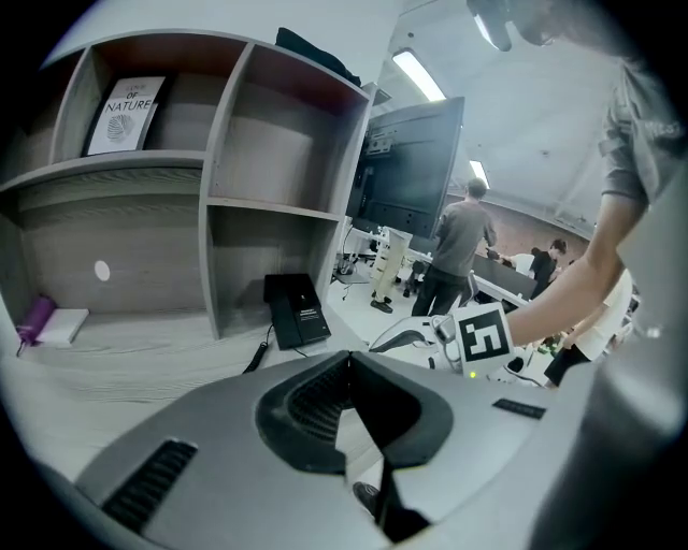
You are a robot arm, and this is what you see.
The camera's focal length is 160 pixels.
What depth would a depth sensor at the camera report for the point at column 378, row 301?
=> Looking through the camera, the point at column 378, row 301 is about 2.217 m away.
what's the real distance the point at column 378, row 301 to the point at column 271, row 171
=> Taking depth into account, the point at column 378, row 301 and the point at column 271, row 171 are 2.093 m apart.
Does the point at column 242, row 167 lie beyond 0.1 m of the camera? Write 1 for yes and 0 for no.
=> 1
